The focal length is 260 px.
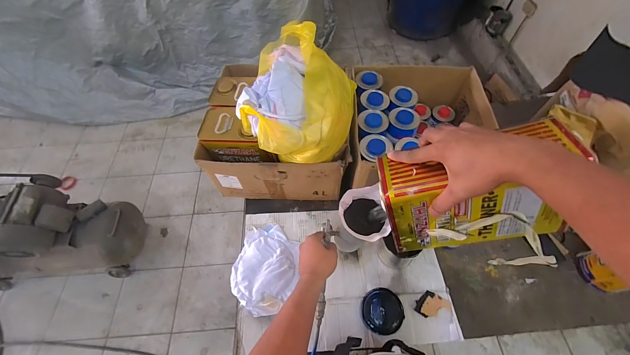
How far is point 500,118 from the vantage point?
954 millimetres

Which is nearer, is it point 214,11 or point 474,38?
point 214,11

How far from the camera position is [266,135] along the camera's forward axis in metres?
0.532

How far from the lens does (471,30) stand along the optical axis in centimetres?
208.8

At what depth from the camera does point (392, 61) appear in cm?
214.5

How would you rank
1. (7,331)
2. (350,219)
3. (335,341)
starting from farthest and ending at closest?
(7,331) → (335,341) → (350,219)

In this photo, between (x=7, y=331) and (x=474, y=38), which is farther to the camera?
(x=474, y=38)

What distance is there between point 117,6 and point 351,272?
1.911m

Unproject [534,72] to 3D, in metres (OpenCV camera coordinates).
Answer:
(1.438, -0.689, 1.735)

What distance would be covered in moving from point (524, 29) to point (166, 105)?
2.462 m

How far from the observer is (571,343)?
3.934 feet

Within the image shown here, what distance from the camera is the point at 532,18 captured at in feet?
5.563

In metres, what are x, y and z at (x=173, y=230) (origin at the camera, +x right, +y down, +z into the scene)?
(-0.779, 0.292, 1.462)

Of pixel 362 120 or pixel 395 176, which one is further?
pixel 362 120

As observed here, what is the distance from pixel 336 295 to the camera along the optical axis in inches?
26.28

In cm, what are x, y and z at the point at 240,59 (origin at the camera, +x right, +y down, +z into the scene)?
(-51.9, -82.8, 185.4)

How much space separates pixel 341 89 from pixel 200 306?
1232 millimetres

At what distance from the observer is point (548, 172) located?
0.864 ft

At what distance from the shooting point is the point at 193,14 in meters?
1.606

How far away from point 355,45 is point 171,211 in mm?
1906

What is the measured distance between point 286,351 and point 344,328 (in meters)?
0.318

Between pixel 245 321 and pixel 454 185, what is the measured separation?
0.564m

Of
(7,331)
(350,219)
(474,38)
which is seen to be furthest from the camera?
(474,38)
